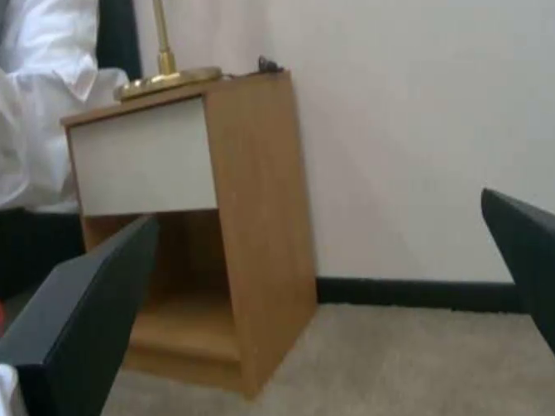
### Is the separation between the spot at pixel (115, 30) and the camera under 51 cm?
no

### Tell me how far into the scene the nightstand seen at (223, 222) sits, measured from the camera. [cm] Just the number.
71.0

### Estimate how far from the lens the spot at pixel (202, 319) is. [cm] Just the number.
90.1

